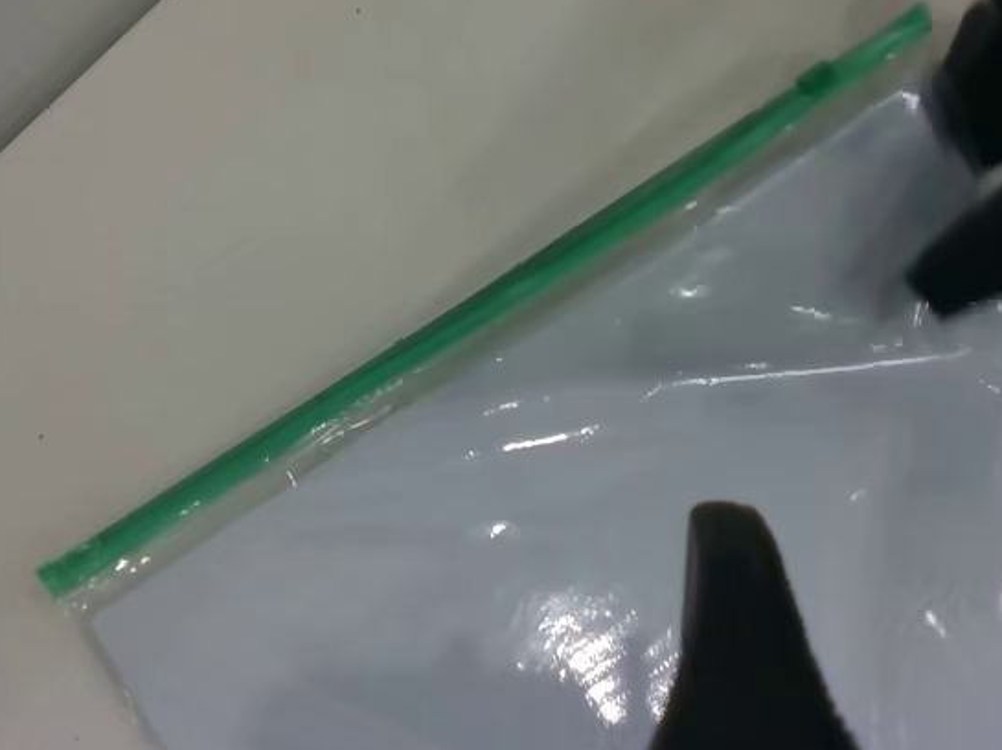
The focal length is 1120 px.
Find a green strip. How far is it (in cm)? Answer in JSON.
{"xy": [670, 190], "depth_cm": 38.1}
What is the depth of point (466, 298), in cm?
37.7
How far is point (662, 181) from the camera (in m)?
0.381
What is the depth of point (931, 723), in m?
0.346
